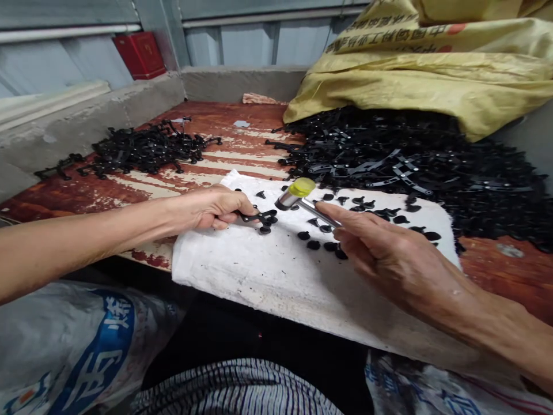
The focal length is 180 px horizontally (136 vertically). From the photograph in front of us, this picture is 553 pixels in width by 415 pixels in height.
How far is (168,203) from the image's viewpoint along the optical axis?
145 mm

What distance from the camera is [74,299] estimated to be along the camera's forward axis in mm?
257

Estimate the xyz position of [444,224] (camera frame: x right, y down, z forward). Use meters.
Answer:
(0.224, 0.031, 0.315)

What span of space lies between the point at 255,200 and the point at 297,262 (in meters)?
0.14

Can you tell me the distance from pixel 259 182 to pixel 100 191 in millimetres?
333

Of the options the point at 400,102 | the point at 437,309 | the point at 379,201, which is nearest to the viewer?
the point at 437,309

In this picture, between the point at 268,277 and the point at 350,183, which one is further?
the point at 350,183

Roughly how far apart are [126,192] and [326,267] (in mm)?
391

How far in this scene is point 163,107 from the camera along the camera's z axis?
59.7 cm

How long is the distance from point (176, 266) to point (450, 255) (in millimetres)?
351

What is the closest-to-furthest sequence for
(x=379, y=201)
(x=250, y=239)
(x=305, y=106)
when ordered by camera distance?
1. (x=250, y=239)
2. (x=379, y=201)
3. (x=305, y=106)

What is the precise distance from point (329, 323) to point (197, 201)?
221 mm

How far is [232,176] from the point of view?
0.34 metres

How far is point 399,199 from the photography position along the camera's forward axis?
0.34m

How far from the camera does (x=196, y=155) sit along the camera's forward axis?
0.39 meters

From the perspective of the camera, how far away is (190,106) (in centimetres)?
65.8

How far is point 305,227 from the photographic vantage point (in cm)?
27.8

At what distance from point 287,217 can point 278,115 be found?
545mm

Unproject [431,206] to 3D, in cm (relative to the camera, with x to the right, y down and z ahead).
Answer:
(22.4, -0.2, 33.7)

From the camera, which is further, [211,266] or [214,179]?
[214,179]

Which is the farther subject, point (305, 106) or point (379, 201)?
point (305, 106)

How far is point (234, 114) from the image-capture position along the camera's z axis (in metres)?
0.61

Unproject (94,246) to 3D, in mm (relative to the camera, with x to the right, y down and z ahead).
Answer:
(-141, 41, 110)
